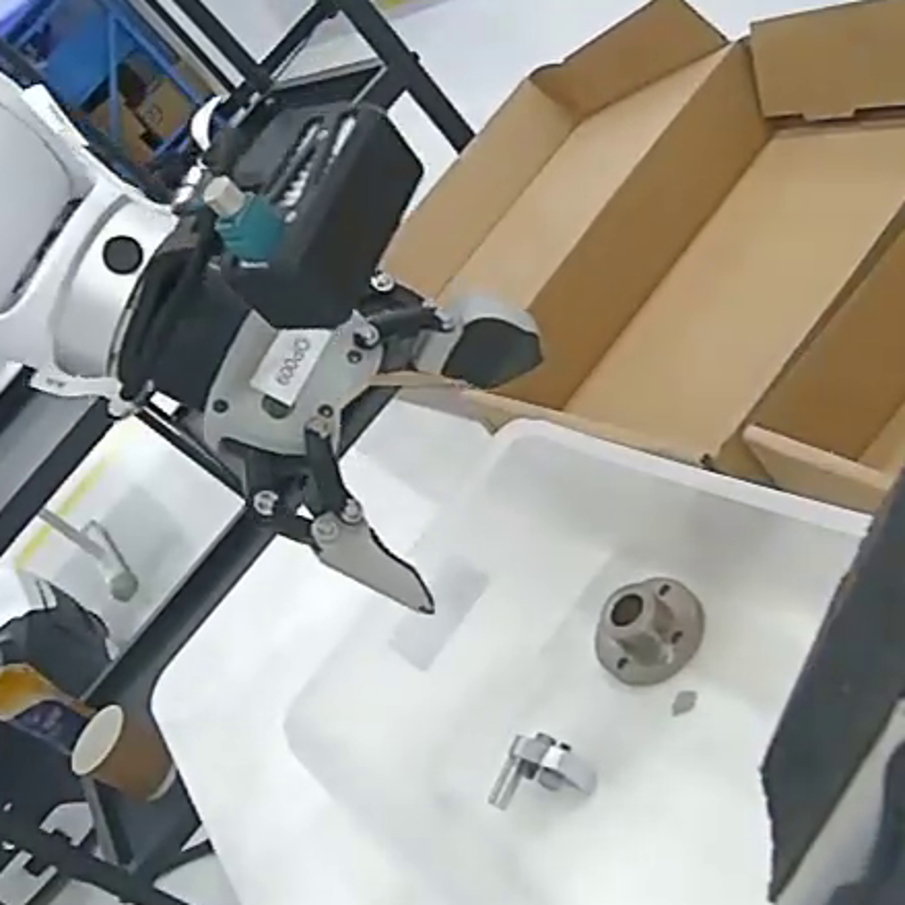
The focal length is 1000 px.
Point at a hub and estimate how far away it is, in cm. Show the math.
Location: (650, 625)
Opposite edges: (607, 671), (687, 590)
Size in the image = √((687 - 607)² + (671 - 590)²) = 114 px
Real size ≈ 5.5 cm
Depth = focal length × real size / size in the image = 1000 × 5.5 / 114 = 48.2 cm
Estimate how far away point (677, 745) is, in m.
0.43
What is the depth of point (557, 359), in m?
0.63
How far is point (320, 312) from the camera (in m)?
0.30
